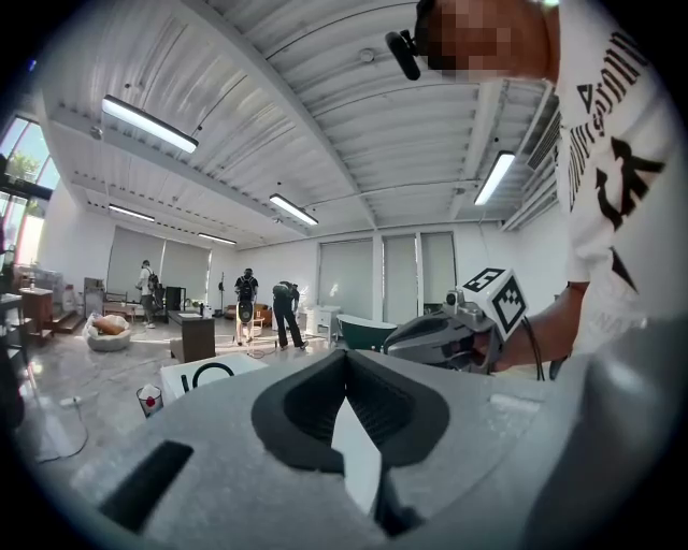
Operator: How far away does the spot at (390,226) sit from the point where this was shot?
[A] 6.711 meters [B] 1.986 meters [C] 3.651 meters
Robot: C
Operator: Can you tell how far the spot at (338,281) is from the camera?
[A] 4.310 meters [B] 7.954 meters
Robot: A
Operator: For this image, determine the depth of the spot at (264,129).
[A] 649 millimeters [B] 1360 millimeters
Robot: B
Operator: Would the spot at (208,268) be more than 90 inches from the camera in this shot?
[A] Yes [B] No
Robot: A
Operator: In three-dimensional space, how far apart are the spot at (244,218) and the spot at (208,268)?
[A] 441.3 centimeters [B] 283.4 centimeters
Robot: B
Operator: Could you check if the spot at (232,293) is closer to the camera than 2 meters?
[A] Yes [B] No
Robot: B
